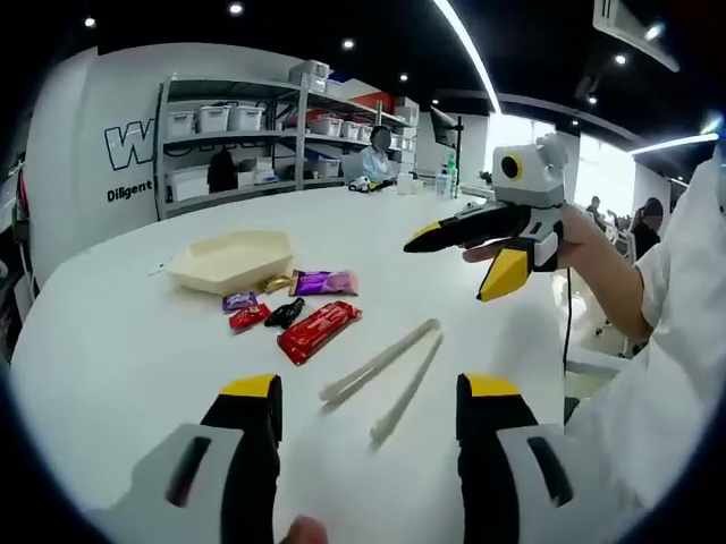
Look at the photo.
camera depth of the spot at 429,124 (cm) = 437.8
closest between the spot at 330,453 and the spot at 509,401 = spot at 509,401
the spot at 446,185 distance from viewpoint (cm) = 120.6
camera-nearest of the spot at 516,322 and the spot at 266,202 = spot at 516,322
lens-to-spot at 300,90 distance (cm) = 200.6
